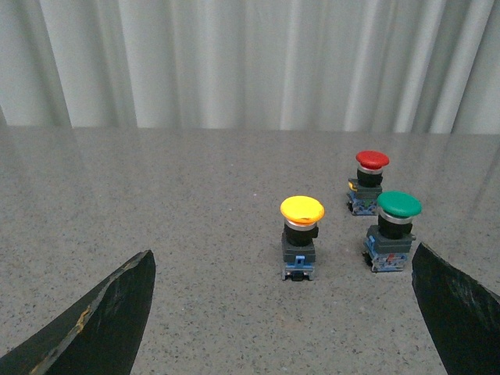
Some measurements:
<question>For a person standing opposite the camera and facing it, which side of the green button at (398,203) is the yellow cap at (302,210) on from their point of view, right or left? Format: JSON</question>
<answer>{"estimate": "right"}</answer>
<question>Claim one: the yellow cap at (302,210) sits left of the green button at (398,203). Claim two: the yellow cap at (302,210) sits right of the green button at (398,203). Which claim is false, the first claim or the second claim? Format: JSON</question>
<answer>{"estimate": "the second claim"}</answer>
